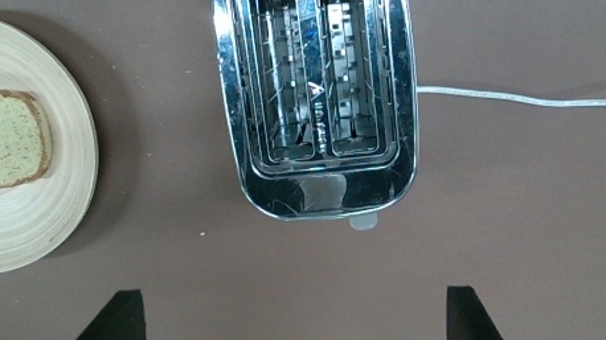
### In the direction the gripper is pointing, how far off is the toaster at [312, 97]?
25.0 cm

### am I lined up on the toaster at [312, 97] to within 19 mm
No

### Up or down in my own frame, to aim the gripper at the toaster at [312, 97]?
Up

